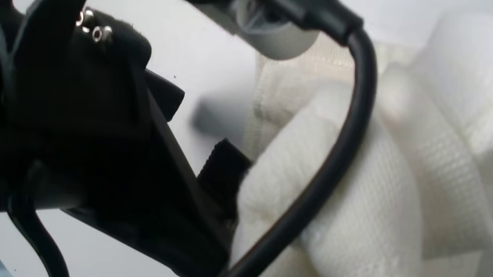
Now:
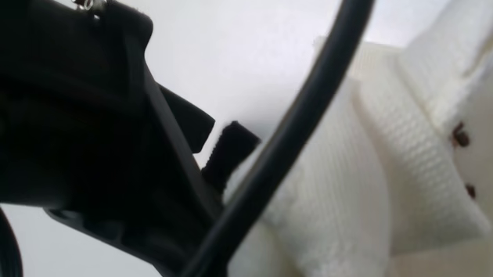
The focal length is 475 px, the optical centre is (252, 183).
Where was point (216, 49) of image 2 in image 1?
out of view
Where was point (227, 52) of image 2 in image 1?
out of view
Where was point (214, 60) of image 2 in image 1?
out of view
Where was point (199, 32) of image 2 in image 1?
out of view
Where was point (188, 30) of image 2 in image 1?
out of view
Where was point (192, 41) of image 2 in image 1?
out of view
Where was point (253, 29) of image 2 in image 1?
out of view
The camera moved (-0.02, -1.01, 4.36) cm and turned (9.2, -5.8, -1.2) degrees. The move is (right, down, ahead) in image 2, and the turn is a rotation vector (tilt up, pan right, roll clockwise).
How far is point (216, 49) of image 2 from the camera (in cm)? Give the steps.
In image 1: out of view, so can't triangulate
Estimated depth ≈ 25.4 cm
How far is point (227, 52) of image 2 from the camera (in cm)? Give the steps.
In image 1: out of view, so can't triangulate
Estimated depth ≈ 24.8 cm
